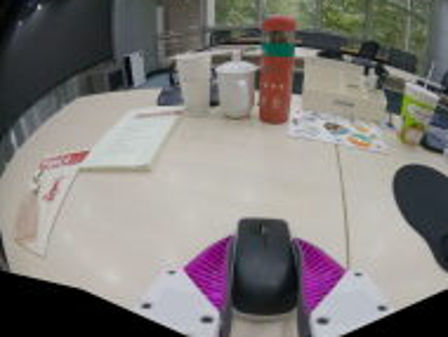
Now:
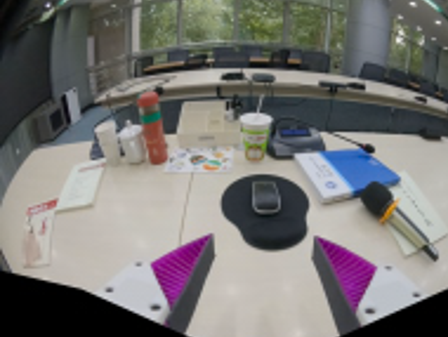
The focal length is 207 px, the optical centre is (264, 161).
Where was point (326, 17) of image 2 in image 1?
[404, 20]
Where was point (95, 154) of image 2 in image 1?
[166, 98]
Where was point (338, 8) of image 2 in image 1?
[416, 12]
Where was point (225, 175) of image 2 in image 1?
[383, 157]
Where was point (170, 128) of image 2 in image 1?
hidden
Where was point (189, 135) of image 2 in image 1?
[323, 94]
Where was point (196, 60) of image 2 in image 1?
hidden
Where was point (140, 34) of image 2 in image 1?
[215, 8]
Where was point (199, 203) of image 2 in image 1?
[364, 195]
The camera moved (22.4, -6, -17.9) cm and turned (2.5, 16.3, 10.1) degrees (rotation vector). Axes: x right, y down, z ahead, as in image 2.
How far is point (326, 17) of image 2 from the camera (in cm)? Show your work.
Match in image 1: (404, 20)
Lens distortion: too large to triangulate
Estimated depth ≈ 452.5 cm
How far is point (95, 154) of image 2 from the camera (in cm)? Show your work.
Match in image 1: (166, 98)
Lens distortion: too large to triangulate
Estimated depth ≈ 58.6 cm
